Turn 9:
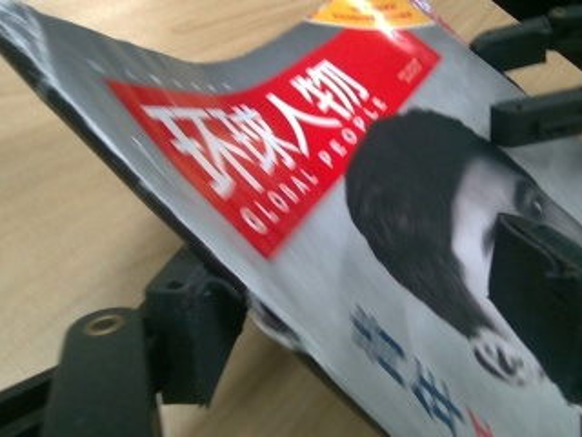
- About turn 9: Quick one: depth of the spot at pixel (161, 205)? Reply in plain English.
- Approximately 9.2 centimetres.
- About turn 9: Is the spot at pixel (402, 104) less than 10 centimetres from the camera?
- Nope
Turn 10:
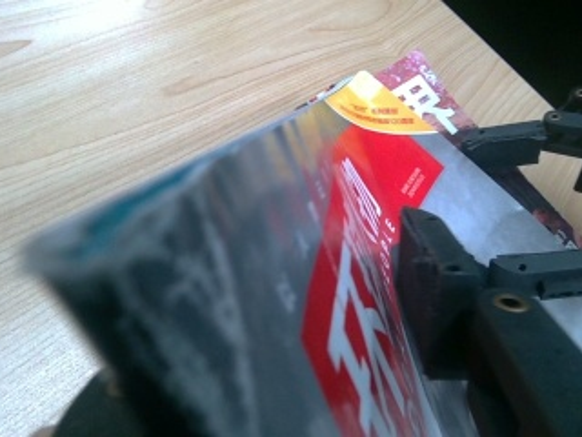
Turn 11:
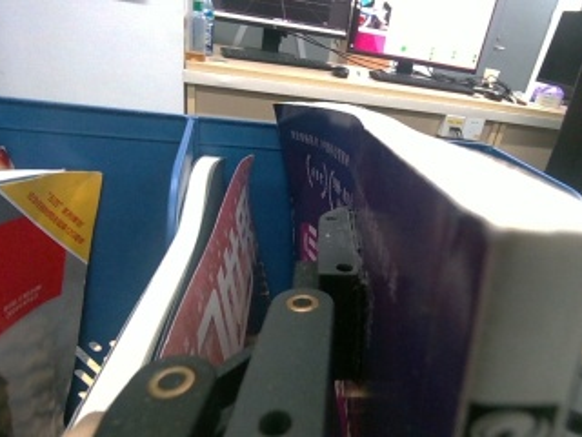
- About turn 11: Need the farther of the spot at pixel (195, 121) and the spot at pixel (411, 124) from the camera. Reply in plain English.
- The spot at pixel (411, 124).
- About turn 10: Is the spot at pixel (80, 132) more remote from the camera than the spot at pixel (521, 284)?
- Yep
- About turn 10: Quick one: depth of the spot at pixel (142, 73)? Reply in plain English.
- About 21.0 centimetres from the camera.
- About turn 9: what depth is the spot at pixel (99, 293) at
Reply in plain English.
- Roughly 14.8 centimetres.
